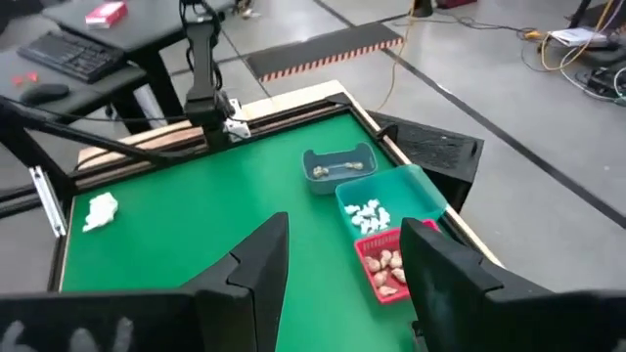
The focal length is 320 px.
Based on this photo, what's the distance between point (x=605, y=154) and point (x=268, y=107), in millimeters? 2045 millimeters
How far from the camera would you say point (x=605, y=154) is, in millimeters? 1832 millimeters
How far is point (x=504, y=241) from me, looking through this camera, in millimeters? 1491 millimeters
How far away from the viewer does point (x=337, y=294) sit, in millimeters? 551 millimeters
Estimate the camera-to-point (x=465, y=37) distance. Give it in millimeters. 2976 millimeters
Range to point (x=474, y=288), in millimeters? 62 millimeters
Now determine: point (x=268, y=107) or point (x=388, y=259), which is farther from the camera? point (x=268, y=107)
